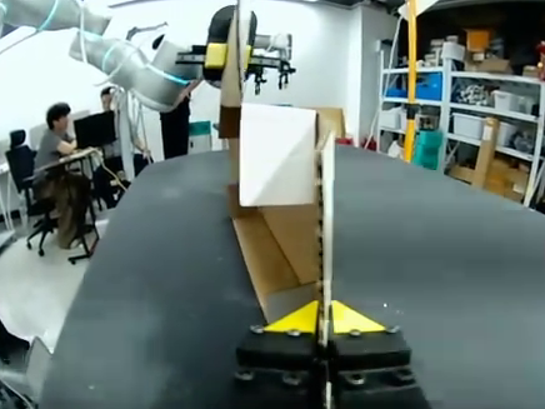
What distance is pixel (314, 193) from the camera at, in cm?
12.3
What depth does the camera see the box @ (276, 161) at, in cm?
11.7
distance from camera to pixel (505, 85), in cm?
162.2
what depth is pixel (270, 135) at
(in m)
0.115
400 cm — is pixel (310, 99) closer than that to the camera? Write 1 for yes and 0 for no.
1
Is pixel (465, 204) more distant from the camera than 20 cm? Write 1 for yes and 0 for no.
1
